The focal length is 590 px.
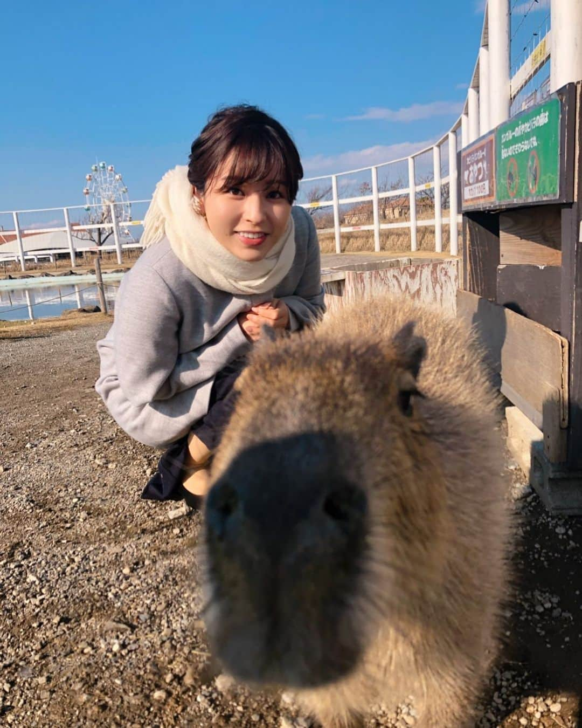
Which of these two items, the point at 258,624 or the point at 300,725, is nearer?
the point at 258,624

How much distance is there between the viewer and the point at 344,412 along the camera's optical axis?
1235 mm

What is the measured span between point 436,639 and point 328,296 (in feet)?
12.3

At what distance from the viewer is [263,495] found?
3.39ft

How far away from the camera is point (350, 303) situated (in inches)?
118

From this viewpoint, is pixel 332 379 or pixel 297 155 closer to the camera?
pixel 332 379

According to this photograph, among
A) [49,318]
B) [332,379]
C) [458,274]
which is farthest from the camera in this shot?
[49,318]

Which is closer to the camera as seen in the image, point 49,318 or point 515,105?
point 515,105

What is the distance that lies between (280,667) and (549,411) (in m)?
2.11

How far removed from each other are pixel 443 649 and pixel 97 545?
202 cm

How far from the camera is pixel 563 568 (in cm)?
258

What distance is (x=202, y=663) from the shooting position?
2232 millimetres

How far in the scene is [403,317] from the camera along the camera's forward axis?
2.65 metres

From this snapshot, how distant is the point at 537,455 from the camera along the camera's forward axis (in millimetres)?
3023

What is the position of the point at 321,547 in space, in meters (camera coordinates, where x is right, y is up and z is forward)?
(0.05, -0.31, 1.00)

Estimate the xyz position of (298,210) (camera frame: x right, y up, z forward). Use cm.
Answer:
(4, 80, 306)

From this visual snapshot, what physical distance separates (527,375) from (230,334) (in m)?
1.61

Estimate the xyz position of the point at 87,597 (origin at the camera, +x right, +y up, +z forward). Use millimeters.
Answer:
(-914, -1047, 2635)

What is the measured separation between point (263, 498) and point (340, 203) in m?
16.1

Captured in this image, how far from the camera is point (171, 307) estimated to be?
2.50m

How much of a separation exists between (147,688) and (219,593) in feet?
4.24

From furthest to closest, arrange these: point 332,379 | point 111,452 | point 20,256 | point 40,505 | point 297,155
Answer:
point 20,256 → point 111,452 → point 40,505 → point 297,155 → point 332,379

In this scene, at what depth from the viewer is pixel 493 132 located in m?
3.56
